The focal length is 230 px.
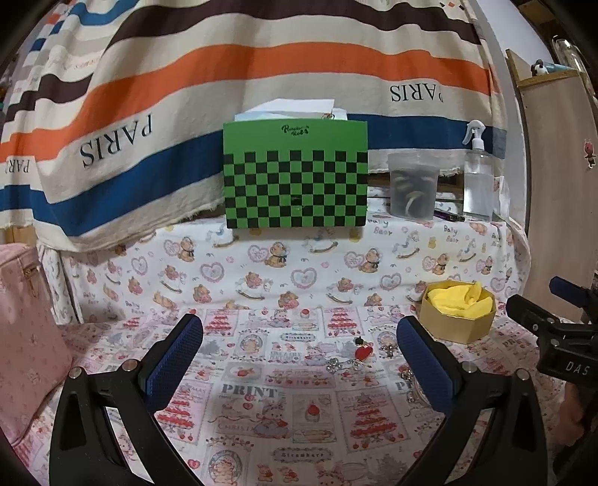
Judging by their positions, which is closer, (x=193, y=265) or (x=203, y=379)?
(x=203, y=379)

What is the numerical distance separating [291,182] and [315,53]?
10.20 inches

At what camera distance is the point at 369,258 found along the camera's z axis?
12.36 inches

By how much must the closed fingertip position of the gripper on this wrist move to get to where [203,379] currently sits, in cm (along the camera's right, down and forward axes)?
(-9.7, 9.9, 6.5)

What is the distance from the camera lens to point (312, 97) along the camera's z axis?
1.050ft

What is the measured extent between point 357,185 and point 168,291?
0.32 meters

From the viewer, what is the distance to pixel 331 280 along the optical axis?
32.5 cm

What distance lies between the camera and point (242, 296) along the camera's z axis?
32.6 cm

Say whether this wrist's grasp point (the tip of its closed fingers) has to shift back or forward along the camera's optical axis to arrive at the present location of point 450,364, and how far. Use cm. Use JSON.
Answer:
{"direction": "back", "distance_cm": 7.0}

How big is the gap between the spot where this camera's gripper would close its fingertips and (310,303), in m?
0.21

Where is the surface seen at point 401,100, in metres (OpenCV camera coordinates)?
(0.196, -0.280, 0.334)

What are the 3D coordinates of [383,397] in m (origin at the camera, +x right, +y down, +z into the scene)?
(0.083, 0.144, 0.177)

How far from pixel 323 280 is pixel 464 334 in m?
0.22

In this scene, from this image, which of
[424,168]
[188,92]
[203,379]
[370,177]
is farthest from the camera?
[370,177]

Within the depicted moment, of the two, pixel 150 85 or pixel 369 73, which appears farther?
pixel 369 73

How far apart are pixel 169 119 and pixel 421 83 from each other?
16.63 inches

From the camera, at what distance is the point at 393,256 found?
0.32 metres

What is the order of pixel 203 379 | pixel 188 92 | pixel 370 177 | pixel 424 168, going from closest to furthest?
pixel 203 379 → pixel 188 92 → pixel 424 168 → pixel 370 177

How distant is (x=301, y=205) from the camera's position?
268mm

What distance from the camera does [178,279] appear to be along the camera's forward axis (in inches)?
12.46

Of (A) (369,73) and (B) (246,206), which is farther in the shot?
(A) (369,73)

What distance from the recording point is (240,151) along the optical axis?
244 millimetres

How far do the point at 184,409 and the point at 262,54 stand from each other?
497 millimetres

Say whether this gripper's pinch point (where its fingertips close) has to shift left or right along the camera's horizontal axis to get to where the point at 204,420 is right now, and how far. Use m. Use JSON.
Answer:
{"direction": "left", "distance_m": 0.081}

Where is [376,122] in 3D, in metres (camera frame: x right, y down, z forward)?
(0.142, -0.228, 0.348)

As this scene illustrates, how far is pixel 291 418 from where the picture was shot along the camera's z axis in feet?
0.53

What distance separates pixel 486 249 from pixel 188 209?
0.52m
